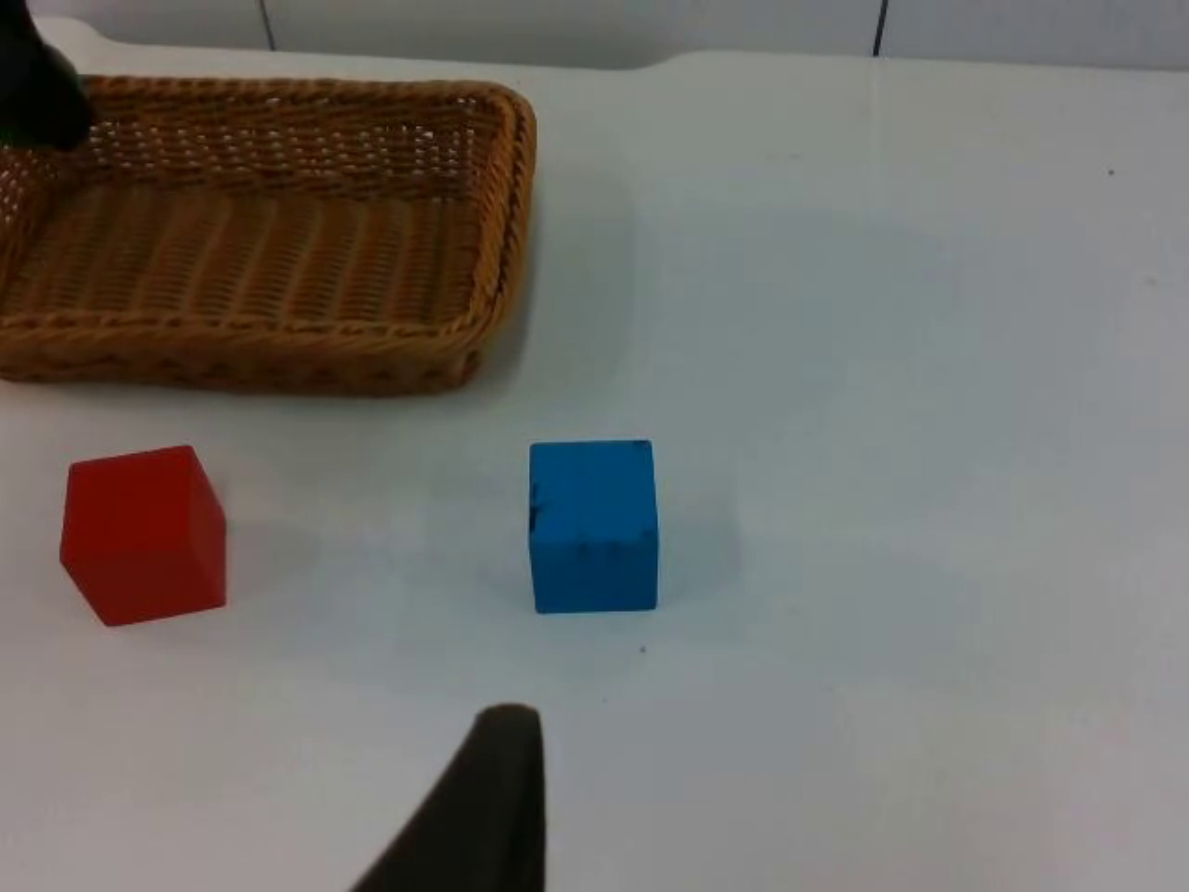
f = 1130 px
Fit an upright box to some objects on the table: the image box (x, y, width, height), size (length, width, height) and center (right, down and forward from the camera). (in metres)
- red cube: [59, 446, 168, 180], [0.049, 0.045, 0.055], [-0.174, 0.039, 0.451] m
- blue cube: [529, 440, 129, 173], [0.049, 0.048, 0.051], [0.000, 0.035, 0.452] m

